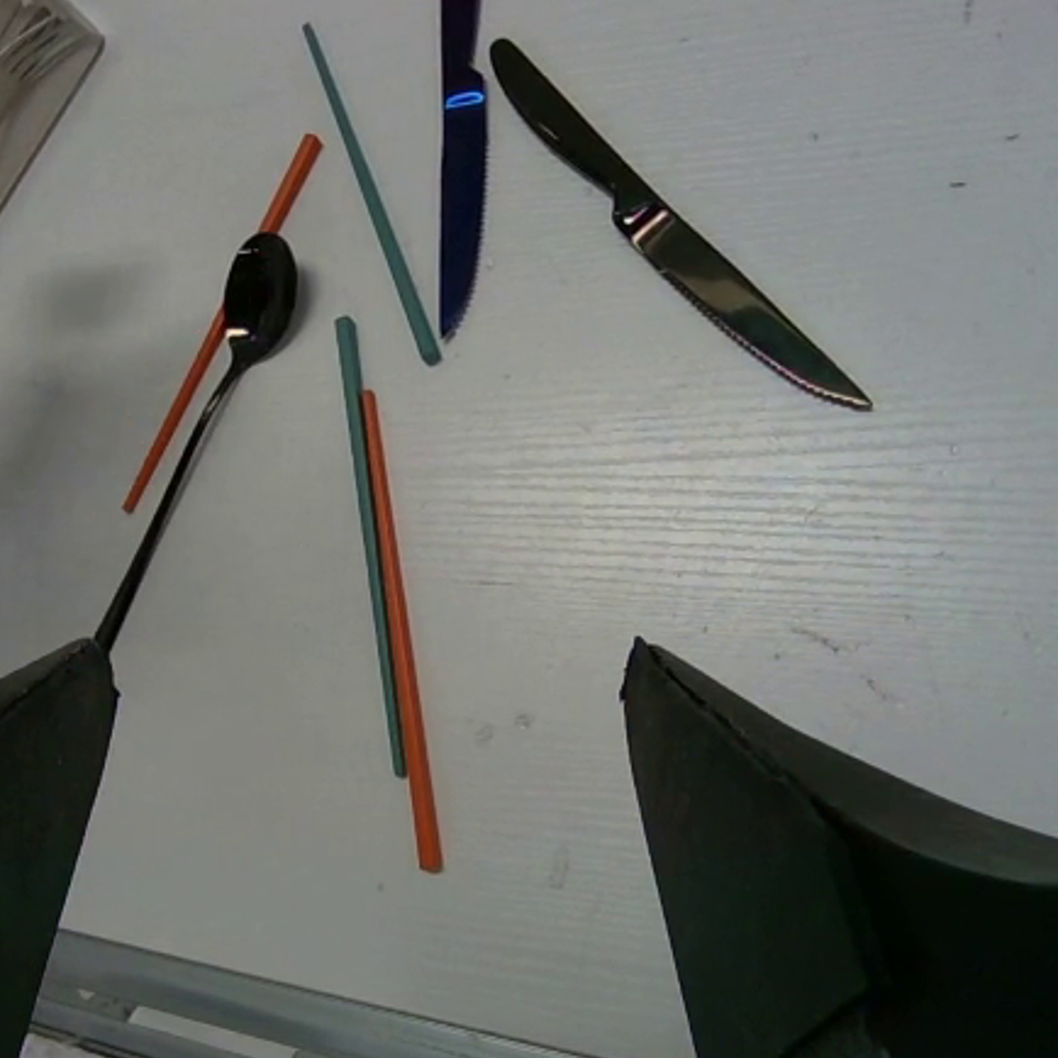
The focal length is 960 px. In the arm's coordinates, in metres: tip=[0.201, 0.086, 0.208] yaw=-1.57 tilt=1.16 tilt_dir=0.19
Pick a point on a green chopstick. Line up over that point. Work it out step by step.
Green chopstick: pixel (420, 325)
Spot straight below the gripper: (620, 732)
Error right in the picture ≈ -0.070 m
Error up in the picture ≈ 0.161 m
Picture right, in the arm's axes = (cos(yaw), sin(yaw)) = (cos(-1.57), sin(-1.57)) = (0.001, -1.000)
Picture up, in the arm's axes = (-sin(yaw), cos(yaw)) = (1.000, 0.001)
Move = error right * picture right + error up * picture up = -0.070 * (0.001, -1.000) + 0.161 * (1.000, 0.001) = (0.161, 0.070) m
Goal = tip + move = (0.201, 0.086) + (0.161, 0.070) = (0.362, 0.156) m
Distance to move = sqrt(0.161^2 + 0.070^2) = 0.176 m
Lined up already (within 0.02 m)? 0.176 >= 0.02, so no
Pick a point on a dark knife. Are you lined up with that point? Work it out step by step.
Dark knife: pixel (686, 262)
Spot straight below the gripper: (620, 732)
Error right in the picture ≈ 0.033 m
Error up in the picture ≈ 0.165 m
Picture right, in the arm's axes = (cos(yaw), sin(yaw)) = (cos(-1.57), sin(-1.57)) = (0.001, -1.000)
Picture up, in the arm's axes = (-sin(yaw), cos(yaw)) = (1.000, 0.001)
Move = error right * picture right + error up * picture up = 0.033 * (0.001, -1.000) + 0.165 * (1.000, 0.001) = (0.165, -0.033) m
Goal = tip + move = (0.201, 0.086) + (0.165, -0.033) = (0.366, 0.053) m
Distance to move = sqrt(0.165^2 + (-0.033)^2) = 0.168 m
Lined up (within 0.02 m)? 0.168 >= 0.02, so no
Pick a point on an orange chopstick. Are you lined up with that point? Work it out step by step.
Orange chopstick: pixel (305, 152)
Spot straight below the gripper: (620, 732)
Error right in the picture ≈ -0.124 m
Error up in the picture ≈ 0.254 m
Picture right, in the arm's axes = (cos(yaw), sin(yaw)) = (cos(-1.57), sin(-1.57)) = (0.001, -1.000)
Picture up, in the arm's axes = (-sin(yaw), cos(yaw)) = (1.000, 0.001)
Move = error right * picture right + error up * picture up = -0.124 * (0.001, -1.000) + 0.254 * (1.000, 0.001) = (0.254, 0.124) m
Goal = tip + move = (0.201, 0.086) + (0.254, 0.124) = (0.455, 0.210) m
Distance to move = sqrt(0.254^2 + 0.124^2) = 0.283 m
Lined up (within 0.02 m)? 0.283 >= 0.02, so no
